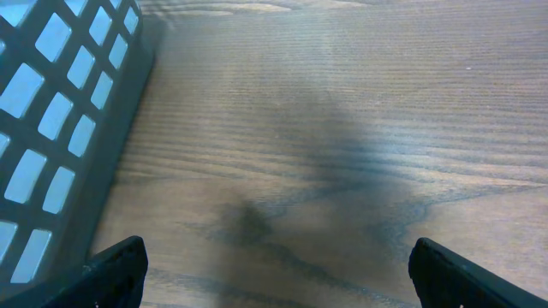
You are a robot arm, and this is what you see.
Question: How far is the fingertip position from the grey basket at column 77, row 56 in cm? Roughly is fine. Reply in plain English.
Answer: I estimate 16 centimeters.

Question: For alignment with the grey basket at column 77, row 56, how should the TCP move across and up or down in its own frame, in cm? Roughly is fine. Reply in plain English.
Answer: Go 12 centimeters to the left and 5 centimeters up.

